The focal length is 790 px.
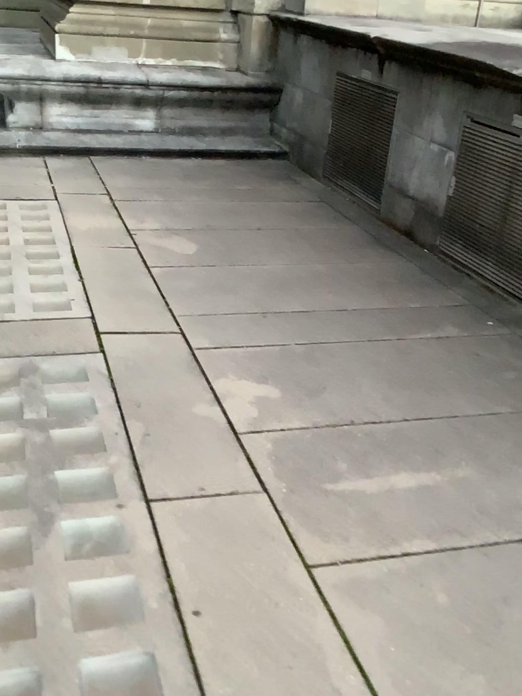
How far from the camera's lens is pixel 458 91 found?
481 cm

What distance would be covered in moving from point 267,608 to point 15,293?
242cm

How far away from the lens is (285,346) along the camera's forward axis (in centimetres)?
366

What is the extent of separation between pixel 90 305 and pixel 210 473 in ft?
5.06

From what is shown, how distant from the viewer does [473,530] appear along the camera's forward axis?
2508 millimetres

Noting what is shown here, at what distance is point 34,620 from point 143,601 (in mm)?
279

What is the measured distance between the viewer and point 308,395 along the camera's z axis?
3242mm

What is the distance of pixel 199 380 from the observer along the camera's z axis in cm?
327

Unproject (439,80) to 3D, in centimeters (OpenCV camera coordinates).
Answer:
(111, -167, 496)

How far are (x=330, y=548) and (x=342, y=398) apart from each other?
958 mm

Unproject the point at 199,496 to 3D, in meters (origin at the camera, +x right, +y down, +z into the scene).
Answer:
(-0.20, 0.47, 2.54)

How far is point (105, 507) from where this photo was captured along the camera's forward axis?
7.99 ft

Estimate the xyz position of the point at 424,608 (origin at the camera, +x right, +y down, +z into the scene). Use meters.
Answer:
(0.44, 0.70, 2.16)

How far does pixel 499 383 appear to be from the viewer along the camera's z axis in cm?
351

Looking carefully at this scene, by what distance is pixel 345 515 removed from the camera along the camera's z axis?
2524mm

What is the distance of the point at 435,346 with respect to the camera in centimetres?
381

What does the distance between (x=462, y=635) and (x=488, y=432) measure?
1144 millimetres
